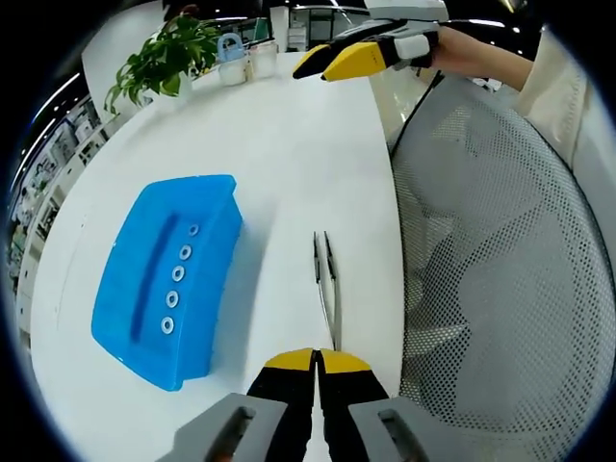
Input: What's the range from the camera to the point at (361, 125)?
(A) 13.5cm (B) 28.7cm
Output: B
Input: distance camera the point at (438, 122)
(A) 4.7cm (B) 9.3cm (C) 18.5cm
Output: C
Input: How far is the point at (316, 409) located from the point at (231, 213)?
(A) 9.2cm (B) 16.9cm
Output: B
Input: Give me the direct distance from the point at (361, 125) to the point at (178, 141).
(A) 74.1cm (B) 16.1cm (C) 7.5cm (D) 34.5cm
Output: D
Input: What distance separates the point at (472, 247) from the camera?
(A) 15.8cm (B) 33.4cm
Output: A
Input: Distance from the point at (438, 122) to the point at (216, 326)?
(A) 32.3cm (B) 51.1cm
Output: A
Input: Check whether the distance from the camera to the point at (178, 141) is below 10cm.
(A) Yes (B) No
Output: B
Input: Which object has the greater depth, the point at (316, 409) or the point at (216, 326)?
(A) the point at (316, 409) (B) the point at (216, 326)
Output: B
